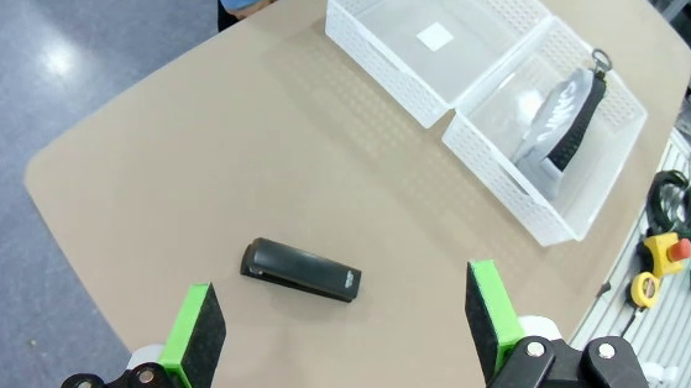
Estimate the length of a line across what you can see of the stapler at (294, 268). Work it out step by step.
Real span ≈ 11.7 cm
Endpoints: (243, 254), (358, 286)
Span in the image = √((358 - 243)² + (286 - 254)²) = 119 px
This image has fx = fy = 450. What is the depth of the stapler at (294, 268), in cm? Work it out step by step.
Distance = focal length · real span / span in the image = 450 · 11.7 / 119 = 44.2 cm
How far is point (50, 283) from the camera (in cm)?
121.2
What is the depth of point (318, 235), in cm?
48.0
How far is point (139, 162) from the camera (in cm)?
48.5
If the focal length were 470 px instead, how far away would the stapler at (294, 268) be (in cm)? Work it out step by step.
Distance = focal length · real span / span in the image = 470 · 11.7 / 119 = 46.2 cm
